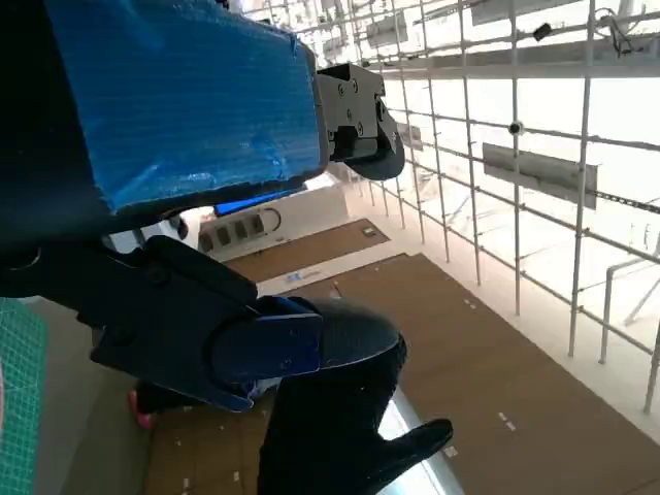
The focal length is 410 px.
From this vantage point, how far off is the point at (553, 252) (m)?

3.129 m

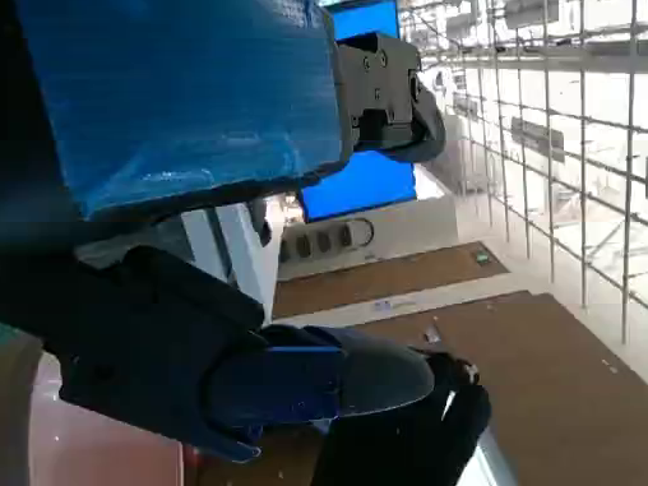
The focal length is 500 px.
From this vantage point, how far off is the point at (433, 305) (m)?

3.865 m

